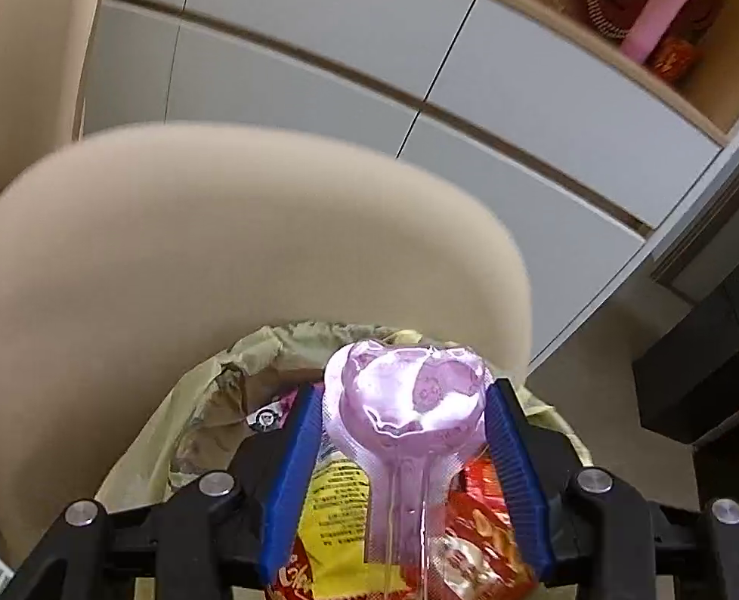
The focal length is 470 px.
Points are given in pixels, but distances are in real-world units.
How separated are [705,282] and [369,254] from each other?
8.721ft

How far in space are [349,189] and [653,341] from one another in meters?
2.05

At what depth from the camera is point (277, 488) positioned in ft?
0.27

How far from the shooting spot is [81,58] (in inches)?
18.36

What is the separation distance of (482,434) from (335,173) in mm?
157

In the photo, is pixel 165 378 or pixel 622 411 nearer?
pixel 165 378

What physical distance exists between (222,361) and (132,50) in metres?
0.71

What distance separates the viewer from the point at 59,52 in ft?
1.49

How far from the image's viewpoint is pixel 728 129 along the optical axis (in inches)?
19.37

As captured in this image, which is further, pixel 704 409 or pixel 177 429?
pixel 704 409

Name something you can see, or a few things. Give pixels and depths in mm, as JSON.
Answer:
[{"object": "open bin", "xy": [225, 407], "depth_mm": 213}, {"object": "beige chair", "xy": [225, 255], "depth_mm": 223}, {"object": "pink heart-shaped plastic blister", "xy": [406, 400], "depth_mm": 134}]

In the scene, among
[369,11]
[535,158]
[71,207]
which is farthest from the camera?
[535,158]

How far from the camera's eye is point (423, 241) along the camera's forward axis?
258mm

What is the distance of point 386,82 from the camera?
601mm

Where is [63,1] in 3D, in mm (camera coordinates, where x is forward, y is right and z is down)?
(427, -426, -395)

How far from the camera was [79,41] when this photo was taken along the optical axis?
45.2 cm

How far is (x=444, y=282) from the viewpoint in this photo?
0.27 meters

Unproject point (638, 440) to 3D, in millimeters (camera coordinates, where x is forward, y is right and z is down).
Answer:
(1384, 939, 509)
